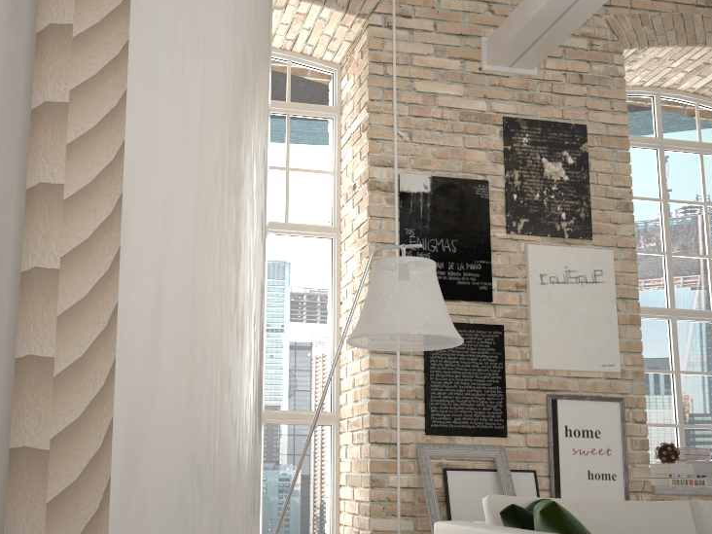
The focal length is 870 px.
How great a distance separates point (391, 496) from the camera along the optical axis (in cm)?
498

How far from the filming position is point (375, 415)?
5062 millimetres

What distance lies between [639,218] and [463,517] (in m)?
2.88

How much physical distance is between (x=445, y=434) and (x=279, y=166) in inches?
84.7

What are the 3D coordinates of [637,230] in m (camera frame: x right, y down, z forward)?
(2.06, -0.27, 6.67)

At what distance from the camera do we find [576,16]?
17.1 feet

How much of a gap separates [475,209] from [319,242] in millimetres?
1090

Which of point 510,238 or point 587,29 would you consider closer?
point 510,238

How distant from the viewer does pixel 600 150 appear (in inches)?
232

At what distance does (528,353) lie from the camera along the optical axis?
5.42m

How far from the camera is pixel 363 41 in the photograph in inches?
225

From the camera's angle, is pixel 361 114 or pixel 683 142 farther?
pixel 683 142

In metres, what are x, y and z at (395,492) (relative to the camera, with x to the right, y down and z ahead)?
(0.23, 1.30, 4.99)

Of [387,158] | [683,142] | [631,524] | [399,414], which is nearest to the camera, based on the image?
[631,524]

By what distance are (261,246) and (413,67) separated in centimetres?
563

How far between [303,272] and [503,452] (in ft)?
5.74

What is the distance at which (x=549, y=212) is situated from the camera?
5.67 m

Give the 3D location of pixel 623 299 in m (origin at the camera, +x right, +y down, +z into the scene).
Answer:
(1.68, 0.21, 5.70)

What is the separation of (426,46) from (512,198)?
1127 millimetres

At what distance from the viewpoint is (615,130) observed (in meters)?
5.96

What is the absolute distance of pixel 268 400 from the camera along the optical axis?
5.60 m

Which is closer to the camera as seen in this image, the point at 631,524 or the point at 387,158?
the point at 631,524

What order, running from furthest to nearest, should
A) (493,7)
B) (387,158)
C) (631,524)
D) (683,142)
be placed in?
(683,142) → (493,7) → (387,158) → (631,524)
